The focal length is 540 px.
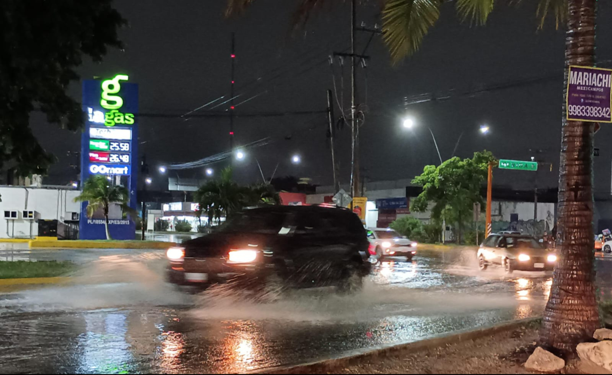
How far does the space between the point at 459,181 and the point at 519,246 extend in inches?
667

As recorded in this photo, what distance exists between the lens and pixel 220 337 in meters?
6.89

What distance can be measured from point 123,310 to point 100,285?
367cm

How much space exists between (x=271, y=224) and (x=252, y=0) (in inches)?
154

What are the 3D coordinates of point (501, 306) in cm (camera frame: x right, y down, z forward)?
(364, 221, 1004)

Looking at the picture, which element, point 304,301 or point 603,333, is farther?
point 304,301

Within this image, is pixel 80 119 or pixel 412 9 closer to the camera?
pixel 412 9

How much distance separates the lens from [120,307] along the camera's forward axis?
9094 mm

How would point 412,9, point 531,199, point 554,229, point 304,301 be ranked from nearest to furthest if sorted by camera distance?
point 412,9
point 304,301
point 554,229
point 531,199

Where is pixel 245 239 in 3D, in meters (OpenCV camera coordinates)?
(-1.02, 0.87, 9.03)

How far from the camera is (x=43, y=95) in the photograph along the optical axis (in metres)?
13.6

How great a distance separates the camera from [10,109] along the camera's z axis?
13289 millimetres

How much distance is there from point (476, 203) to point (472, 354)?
81.8 ft

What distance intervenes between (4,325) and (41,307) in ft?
4.84

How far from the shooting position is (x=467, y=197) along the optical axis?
3362 cm

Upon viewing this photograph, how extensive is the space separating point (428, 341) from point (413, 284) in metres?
7.68

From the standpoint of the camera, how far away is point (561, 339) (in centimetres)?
591

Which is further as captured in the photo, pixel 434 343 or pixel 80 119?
pixel 80 119

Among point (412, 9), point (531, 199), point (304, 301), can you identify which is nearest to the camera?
point (412, 9)

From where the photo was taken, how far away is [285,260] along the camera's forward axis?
8.97 meters

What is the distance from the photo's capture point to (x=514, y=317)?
8.70 m

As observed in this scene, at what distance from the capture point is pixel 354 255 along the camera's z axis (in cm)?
1030

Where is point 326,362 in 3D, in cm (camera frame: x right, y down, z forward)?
(20, 167, 516)
